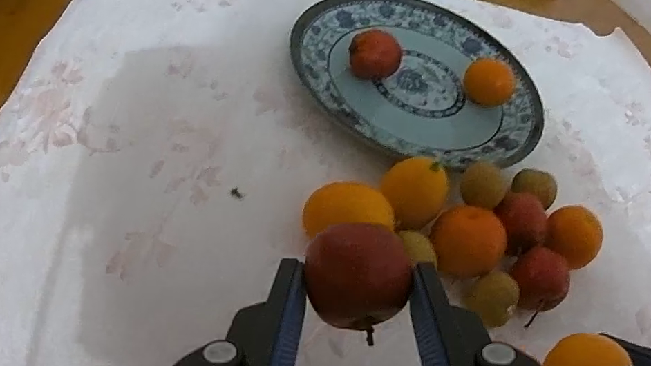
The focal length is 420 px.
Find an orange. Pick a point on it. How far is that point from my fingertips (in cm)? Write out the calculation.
Where the fingertips would meet: pixel (353, 274), depth ~ 13.1 cm
Orange: pixel (414, 186), depth ~ 18.3 cm
Forward = object depth - fingertip depth = 18.3 - 13.1 = 5.2 cm
Right of the fingertips ~ 2.7 cm
Down from the fingertips ~ -2.5 cm
Distance = sqrt(forward**2 + right**2 + down**2) = sqrt(5.2**2 + 2.7**2 + (-2.5)**2) = 6.4 cm
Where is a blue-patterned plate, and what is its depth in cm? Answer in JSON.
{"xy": [419, 111], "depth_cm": 25.6}
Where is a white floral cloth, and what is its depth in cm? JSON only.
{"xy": [104, 242], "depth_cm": 16.0}
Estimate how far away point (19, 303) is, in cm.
12.9
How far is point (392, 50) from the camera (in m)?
0.25
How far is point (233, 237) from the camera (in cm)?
17.9
